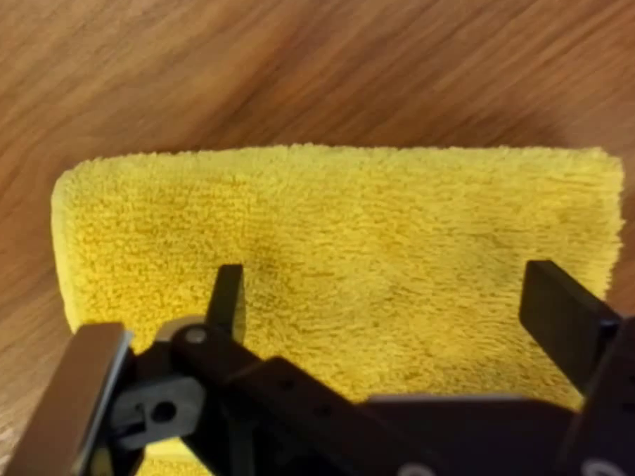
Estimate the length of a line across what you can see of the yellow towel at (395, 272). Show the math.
True span: about 17.5 cm
Edge pixels: (57, 265), (608, 278)
Span in the image = sqrt((608 - 57)^2 + (278 - 265)^2) = 551 px
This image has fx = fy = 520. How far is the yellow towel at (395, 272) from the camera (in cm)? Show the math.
Distance from the camera = focal length * true span / span in the image = 520 * 17.5 / 551 = 16.5 cm
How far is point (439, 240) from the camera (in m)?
0.162
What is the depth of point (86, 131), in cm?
17.3
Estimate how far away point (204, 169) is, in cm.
16.1
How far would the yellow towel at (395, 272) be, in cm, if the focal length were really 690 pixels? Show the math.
Distance from the camera = focal length * true span / span in the image = 690 * 17.5 / 551 = 21.9 cm
